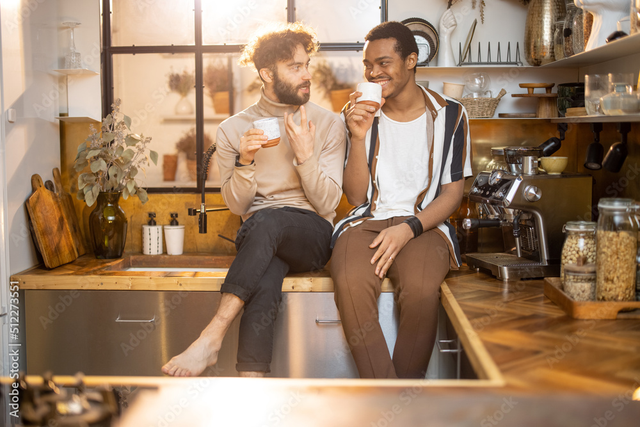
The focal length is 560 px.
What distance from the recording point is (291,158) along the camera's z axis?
230 cm

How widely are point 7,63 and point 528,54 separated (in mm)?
2194

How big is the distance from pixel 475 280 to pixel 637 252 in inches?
25.5

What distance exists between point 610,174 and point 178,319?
6.06ft

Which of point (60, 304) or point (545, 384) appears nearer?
point (545, 384)

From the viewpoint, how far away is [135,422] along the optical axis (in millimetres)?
865

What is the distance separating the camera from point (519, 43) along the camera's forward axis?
2646 millimetres

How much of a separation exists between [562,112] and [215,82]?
5.32 ft

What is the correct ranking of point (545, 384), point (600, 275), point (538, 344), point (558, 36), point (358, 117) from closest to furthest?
point (545, 384) < point (538, 344) < point (600, 275) < point (358, 117) < point (558, 36)

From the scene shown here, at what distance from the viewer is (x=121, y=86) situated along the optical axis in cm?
276

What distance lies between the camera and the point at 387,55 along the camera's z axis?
219 cm

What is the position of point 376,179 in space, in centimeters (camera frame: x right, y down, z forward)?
(23, -14, 224)

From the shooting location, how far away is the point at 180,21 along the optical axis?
2.75 meters

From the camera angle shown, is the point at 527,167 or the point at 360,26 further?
the point at 360,26

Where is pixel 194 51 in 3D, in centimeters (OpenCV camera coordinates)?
(-62, -80, 275)

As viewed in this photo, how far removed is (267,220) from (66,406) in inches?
46.7

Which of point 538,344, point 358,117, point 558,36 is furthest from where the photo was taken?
point 558,36

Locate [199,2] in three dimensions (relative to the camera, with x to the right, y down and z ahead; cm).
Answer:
(-59, -104, 273)

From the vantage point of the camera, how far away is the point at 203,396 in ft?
2.95

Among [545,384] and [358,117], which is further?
[358,117]

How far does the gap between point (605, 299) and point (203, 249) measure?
1.91 m

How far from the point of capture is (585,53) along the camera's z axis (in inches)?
81.6

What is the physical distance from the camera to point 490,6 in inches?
104
